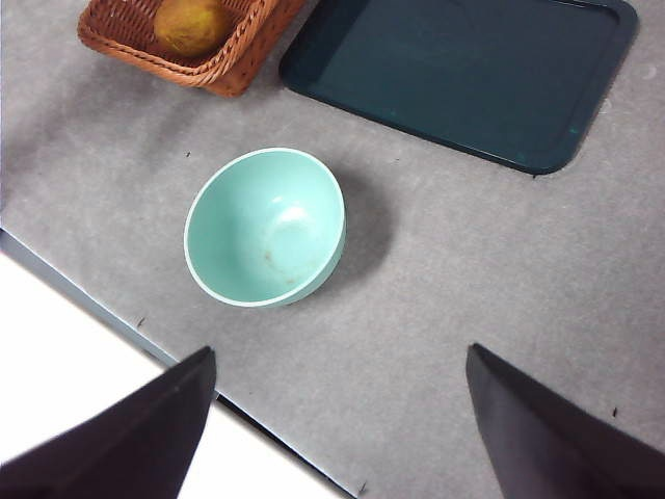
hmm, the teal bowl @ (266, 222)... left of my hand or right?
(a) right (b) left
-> (b)
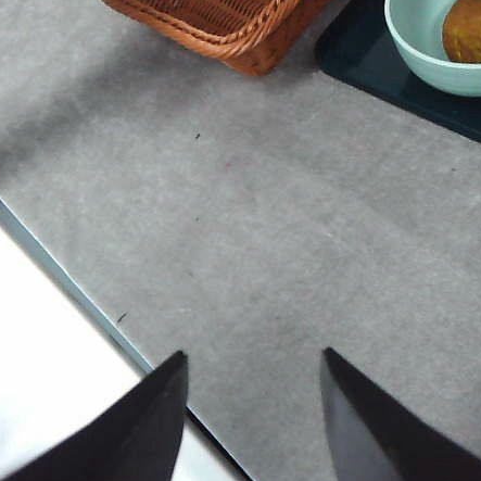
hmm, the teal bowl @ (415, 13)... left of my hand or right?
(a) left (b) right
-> (b)
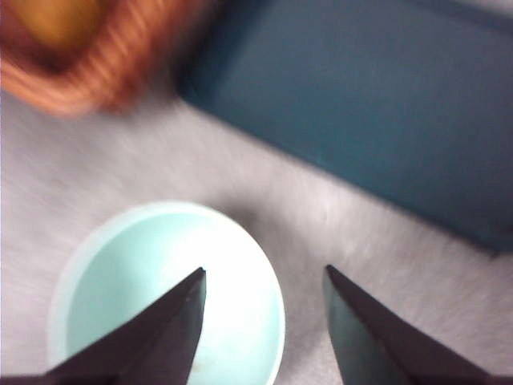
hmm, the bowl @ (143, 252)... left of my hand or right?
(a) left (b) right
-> (a)
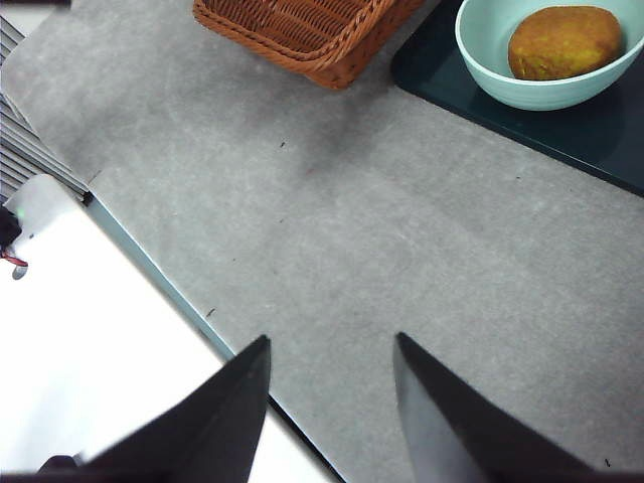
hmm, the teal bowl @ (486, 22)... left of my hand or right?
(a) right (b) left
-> (a)
